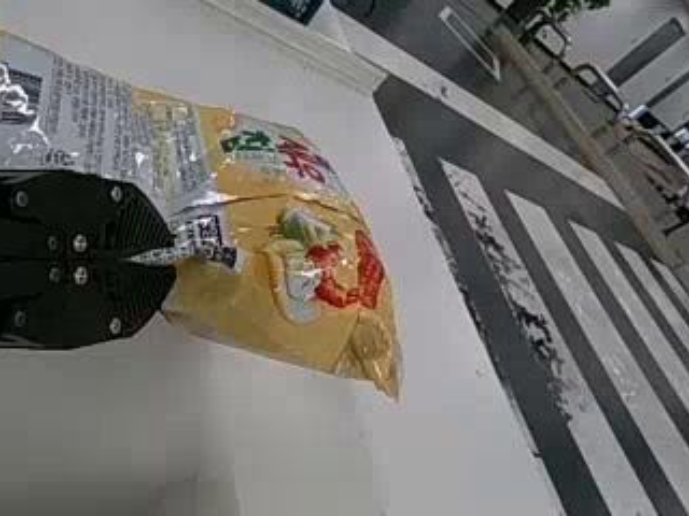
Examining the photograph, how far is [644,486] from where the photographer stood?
222.0 centimetres

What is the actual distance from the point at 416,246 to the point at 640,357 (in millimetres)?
3303

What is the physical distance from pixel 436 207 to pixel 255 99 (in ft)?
6.847

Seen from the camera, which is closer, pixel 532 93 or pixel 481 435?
pixel 481 435

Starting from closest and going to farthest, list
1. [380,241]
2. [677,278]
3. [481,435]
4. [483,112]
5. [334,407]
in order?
1. [334,407]
2. [481,435]
3. [380,241]
4. [483,112]
5. [677,278]

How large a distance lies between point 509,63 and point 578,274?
457.3 centimetres

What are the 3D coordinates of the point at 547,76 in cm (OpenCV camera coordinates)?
(323.0, -290.4, 758.1)

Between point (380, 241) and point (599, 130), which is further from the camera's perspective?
point (599, 130)

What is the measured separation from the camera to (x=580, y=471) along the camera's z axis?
195.2cm

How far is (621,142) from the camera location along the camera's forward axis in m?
6.527

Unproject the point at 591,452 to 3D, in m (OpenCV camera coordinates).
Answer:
(1.072, 0.852, 2.090)

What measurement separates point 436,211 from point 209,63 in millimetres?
2079

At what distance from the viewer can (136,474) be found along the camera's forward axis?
9.36 inches

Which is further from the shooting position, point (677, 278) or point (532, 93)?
point (532, 93)

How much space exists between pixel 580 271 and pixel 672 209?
12.255 ft

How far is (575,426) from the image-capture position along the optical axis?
214.0cm

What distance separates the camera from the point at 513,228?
120.95 inches

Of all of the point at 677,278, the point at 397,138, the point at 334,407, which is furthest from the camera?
the point at 677,278

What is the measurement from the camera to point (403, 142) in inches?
108.76

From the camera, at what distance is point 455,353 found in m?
0.480

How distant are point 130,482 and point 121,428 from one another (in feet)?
0.092

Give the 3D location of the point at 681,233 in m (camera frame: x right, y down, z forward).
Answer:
(3.960, -0.293, 5.687)

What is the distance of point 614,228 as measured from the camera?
16.163ft
